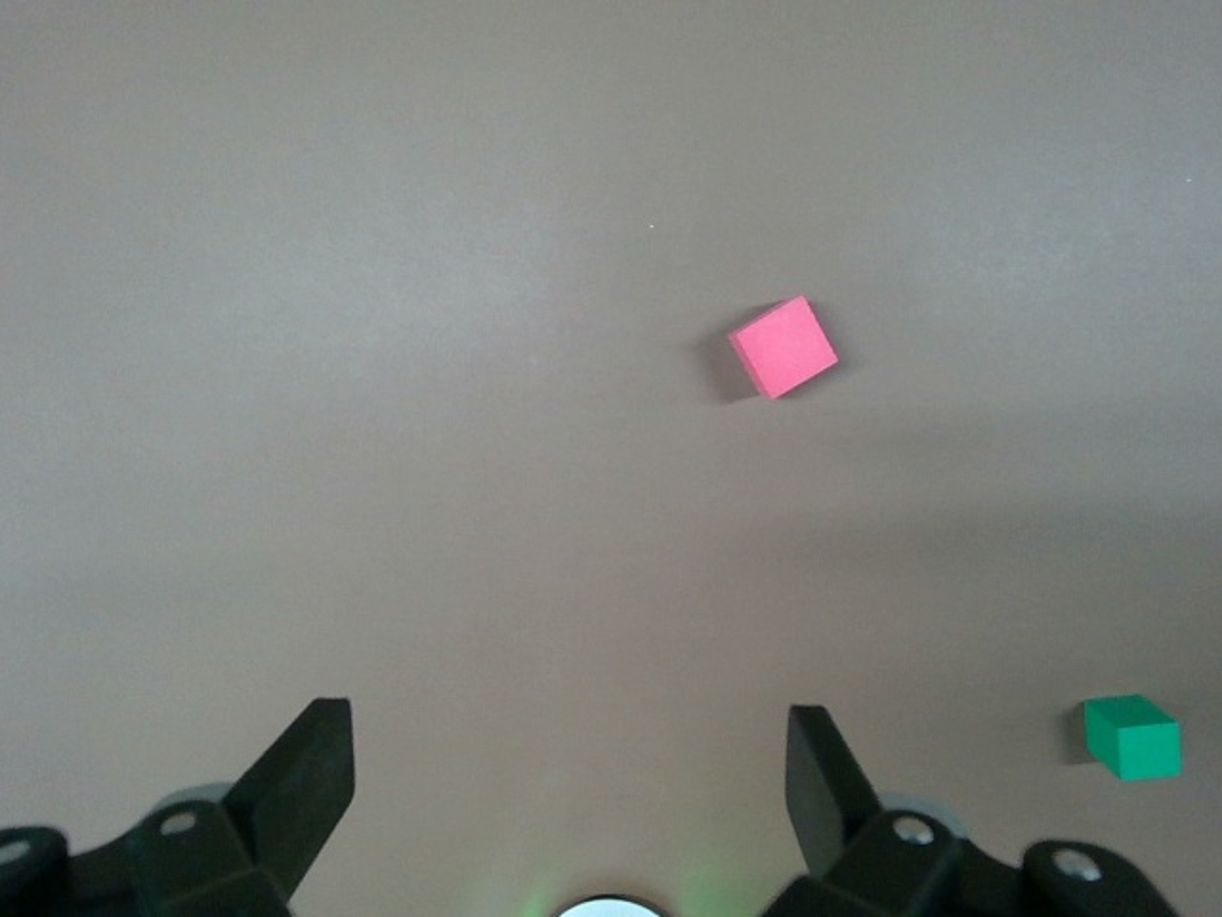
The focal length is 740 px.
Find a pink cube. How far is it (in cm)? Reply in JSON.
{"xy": [783, 348], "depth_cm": 57.2}
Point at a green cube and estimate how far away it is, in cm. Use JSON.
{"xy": [1131, 734], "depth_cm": 61.8}
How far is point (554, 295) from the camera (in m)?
0.631
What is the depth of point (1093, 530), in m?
0.640
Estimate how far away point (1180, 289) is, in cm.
60.5
